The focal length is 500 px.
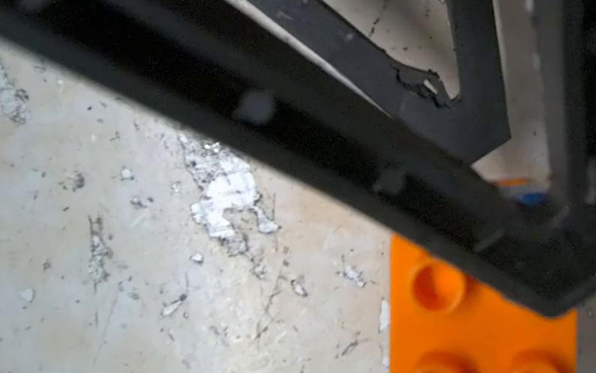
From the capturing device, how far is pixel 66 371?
0.613ft

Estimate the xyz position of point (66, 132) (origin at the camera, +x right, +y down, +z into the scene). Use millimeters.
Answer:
(-66, -16, 184)

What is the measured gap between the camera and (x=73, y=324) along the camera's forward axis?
0.609 ft

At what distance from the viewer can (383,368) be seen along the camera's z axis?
6.30 inches

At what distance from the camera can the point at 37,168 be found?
0.186m

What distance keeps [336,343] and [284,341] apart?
0.016 m

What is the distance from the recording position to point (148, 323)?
179mm

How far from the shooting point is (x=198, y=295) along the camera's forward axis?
0.574ft

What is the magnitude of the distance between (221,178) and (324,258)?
0.039 metres

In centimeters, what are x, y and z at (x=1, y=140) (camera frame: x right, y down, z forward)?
(-8.4, -1.4, 18.9)

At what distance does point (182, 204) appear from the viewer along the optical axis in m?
0.175

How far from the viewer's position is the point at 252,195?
0.554 feet

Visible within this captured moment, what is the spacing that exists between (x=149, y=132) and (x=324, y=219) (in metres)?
0.059

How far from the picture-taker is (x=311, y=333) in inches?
6.53

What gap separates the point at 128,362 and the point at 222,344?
2.9 cm

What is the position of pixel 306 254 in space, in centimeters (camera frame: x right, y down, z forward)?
(0.4, 1.9, 16.5)

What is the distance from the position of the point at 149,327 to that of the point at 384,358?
2.85 inches
